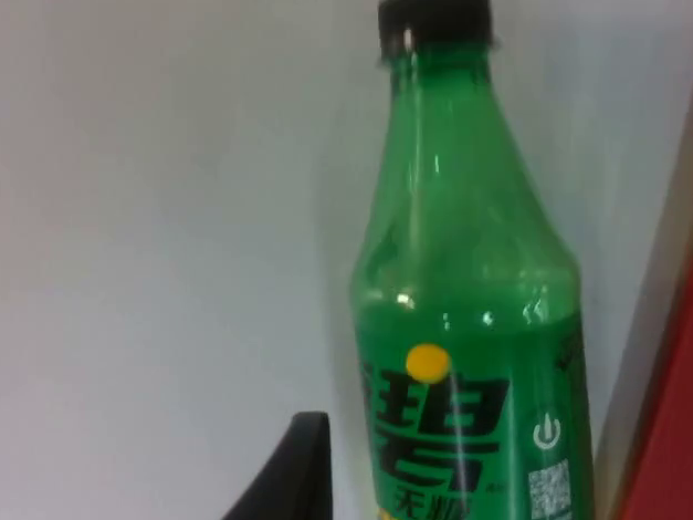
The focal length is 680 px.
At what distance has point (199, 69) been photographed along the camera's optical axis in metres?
0.202

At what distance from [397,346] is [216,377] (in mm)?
73

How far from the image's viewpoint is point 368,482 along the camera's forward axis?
22.1 cm

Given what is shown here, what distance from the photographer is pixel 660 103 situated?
0.711 feet

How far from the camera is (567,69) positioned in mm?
213

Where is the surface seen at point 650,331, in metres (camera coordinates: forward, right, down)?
(0.224, 0.100, 0.023)

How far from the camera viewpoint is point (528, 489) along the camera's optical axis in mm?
160

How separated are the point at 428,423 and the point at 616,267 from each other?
0.097 m

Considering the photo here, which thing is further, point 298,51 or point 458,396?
point 298,51

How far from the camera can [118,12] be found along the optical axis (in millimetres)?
199

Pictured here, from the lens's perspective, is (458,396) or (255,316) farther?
(255,316)

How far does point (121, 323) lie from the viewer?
0.680 ft

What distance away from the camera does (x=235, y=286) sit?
210 mm

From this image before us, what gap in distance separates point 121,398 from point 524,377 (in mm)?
124

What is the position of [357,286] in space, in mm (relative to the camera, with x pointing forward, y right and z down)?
(186, 3, 7)

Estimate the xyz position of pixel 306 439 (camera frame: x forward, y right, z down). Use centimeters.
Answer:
(10.2, -0.6, 2.7)

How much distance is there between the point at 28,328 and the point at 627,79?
19.9 cm

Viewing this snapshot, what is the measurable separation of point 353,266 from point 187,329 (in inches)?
2.16

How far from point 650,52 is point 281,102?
11.6 centimetres

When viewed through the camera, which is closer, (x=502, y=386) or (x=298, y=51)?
(x=502, y=386)

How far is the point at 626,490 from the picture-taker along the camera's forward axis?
221 millimetres
